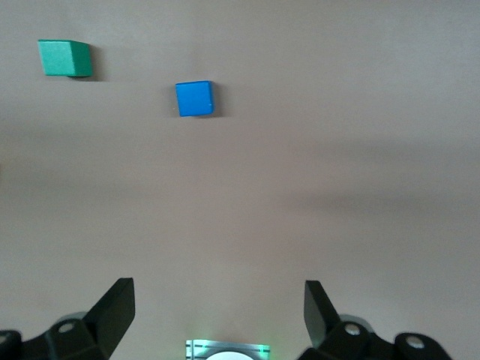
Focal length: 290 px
**Fill the blank with left or right so the sentence is incorrect for the camera view: 'The gripper is not to the ___ of the block at <65, 58>.'**
right

**After exchanging the two side halves of this picture, would the right half contain the block at <65, 58>?**
yes

